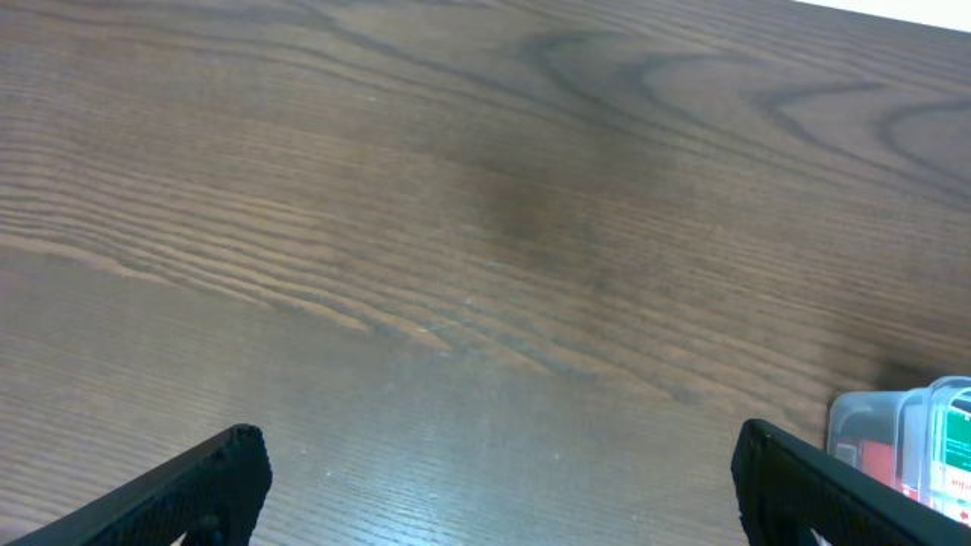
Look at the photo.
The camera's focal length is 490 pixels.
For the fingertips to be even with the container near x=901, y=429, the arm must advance 15 cm.
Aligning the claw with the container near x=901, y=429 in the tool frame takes 25 cm right and 14 cm down.
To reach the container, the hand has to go right.
